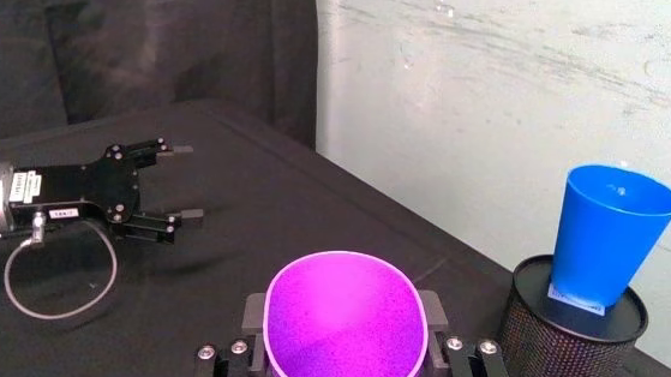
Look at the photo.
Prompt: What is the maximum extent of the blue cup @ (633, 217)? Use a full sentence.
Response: The actual length of the blue cup @ (633, 217) is close to 9.3 cm.

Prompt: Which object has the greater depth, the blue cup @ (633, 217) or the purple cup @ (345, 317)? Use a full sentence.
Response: Between the blue cup @ (633, 217) and the purple cup @ (345, 317), the one lying at greater depth is the blue cup.

